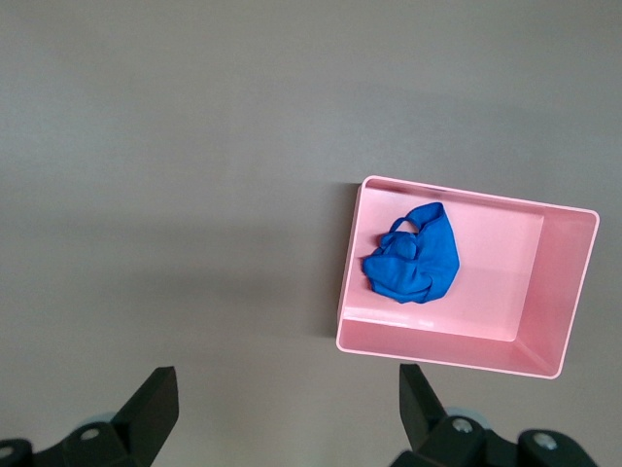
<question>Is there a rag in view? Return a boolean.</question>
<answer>True</answer>
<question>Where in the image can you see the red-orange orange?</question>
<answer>No red-orange orange visible.</answer>
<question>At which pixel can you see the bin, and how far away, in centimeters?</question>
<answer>(x=544, y=291), 57.3 cm</answer>
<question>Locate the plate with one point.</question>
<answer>Can't see any plate.</answer>
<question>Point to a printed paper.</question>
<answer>Not found.</answer>
